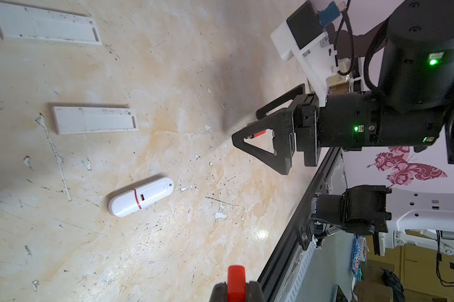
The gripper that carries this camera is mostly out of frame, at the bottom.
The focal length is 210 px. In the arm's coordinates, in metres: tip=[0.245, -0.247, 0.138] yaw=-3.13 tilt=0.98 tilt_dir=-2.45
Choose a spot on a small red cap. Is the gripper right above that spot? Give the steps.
Small red cap: at (237, 287)
Going straight down, the gripper lands at: (118, 250)
Error right in the image ≈ -0.003 m
Error up in the image ≈ 0.006 m (as if seen from straight overhead; perspective puts the point's pixel below the landing spot)
Image right, in the arm's axes = (cos(yaw), sin(yaw)) = (cos(-3.13), sin(-3.13)) = (-1.000, -0.012)
Image up, in the arm's axes = (-sin(yaw), cos(yaw)) = (0.012, -1.000)
Move = error right * image right + error up * image up = -0.003 * (-1.000, -0.012) + 0.006 * (0.012, -1.000) = (0.003, -0.006) m
New position = tip + move = (0.245, -0.247) + (0.003, -0.006) = (0.248, -0.253) m
Distance to move = sqrt(0.003^2 + (-0.006)^2) = 0.007 m
Lined up (within 0.02 m)? 0.007 < 0.02, so yes
